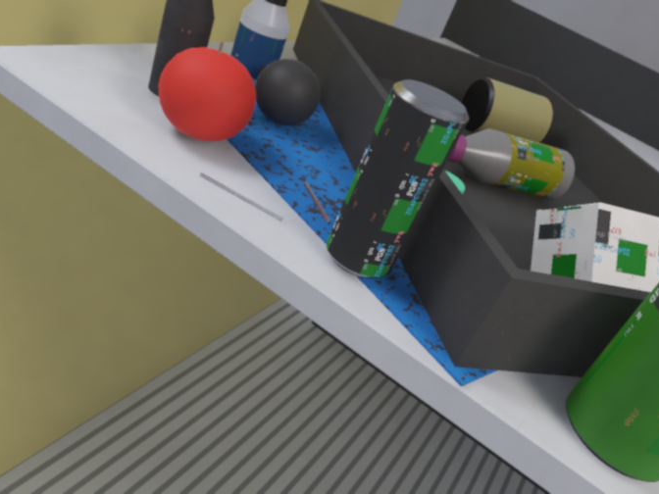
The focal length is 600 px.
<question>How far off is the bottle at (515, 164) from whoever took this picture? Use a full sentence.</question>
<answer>The camera is separated from the bottle at (515, 164) by 63.6 cm.</answer>
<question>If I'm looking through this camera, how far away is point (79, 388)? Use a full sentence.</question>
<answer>Point (79, 388) has a depth from the camera of 124.9 cm.</answer>
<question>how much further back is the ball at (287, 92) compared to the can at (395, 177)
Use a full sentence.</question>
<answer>From the camera, the ball at (287, 92) is more distant than the can at (395, 177) by 18.1 cm.</answer>
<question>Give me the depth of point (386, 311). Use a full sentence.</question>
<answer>Along the camera's viewing axis, point (386, 311) is 41.0 cm out.</answer>
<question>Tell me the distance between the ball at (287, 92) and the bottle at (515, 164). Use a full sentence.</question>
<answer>A straight line from the ball at (287, 92) to the bottle at (515, 164) would be 25.7 cm long.</answer>
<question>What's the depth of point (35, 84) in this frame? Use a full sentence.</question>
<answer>From the lens, point (35, 84) is about 49.7 cm away.</answer>
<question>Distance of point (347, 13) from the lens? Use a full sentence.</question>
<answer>The picture puts point (347, 13) at a depth of 82.1 cm.</answer>
